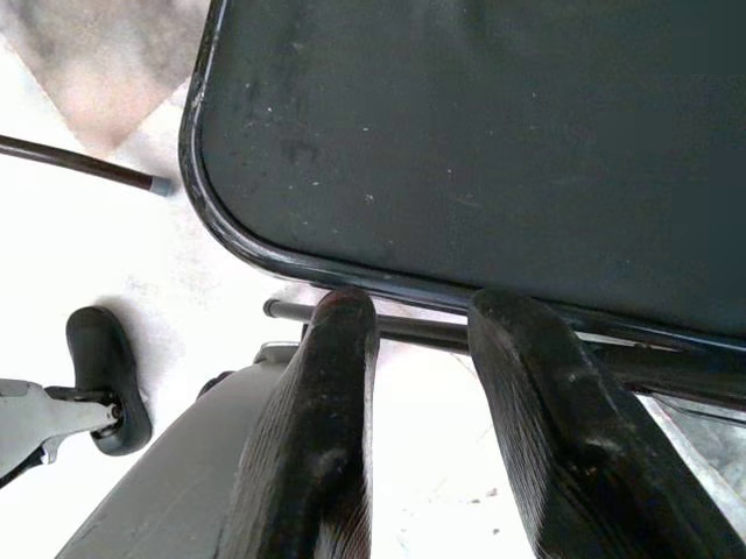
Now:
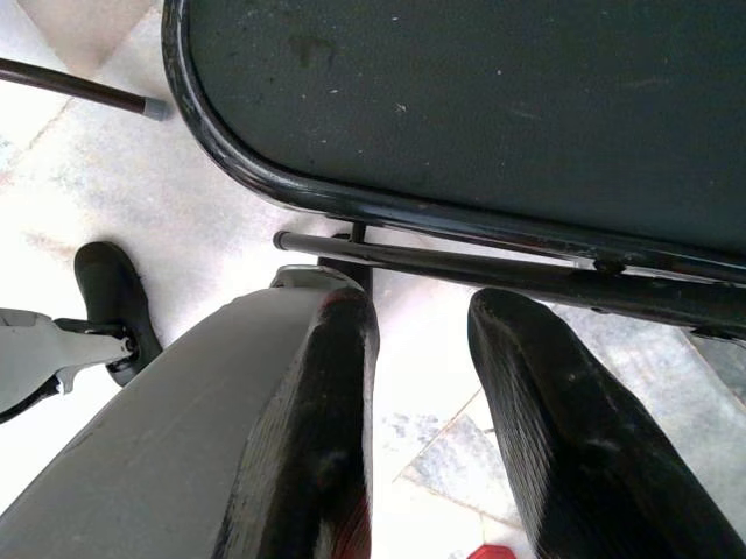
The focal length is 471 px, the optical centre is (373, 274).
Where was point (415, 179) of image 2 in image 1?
[381, 255]
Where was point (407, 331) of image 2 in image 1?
[390, 399]
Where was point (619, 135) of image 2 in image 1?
[549, 222]
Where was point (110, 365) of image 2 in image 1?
[94, 432]
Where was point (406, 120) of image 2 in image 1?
[373, 207]
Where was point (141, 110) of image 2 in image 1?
[148, 186]
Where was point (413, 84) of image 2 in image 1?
[380, 179]
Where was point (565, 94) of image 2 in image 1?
[504, 189]
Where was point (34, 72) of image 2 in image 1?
[55, 153]
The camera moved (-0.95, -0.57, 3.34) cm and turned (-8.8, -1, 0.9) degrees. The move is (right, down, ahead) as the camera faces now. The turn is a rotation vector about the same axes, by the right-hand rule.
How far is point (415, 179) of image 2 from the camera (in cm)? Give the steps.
Same point in image 1: (381, 255)
Lens distortion: small
Corrected for the turn = (381, 255) rotated by (8.8, 1, -0.9) degrees = (389, 181)
Disparity in x = 389 − 415 = -26 px
Pixels from centre = 389 − 373 = 16 px
Depth = (focal length × move right − pixels from centre × move ahead) / disparity = (471 × (-0.95) − 16 × 3.34) / (-26) = (-447.45 − 53.44) / (-26) = -500.89 / (-26) = 19.3 cm
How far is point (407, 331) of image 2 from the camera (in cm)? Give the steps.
Same point in image 1: (390, 399)
Lens distortion: small
Corrected for the turn = (390, 399) rotated by (8.8, 1, -0.9) degrees = (399, 324)
Disparity in x = 399 − 407 = -8 px, too small to triangulate
Depth ≈ 63.5 cm
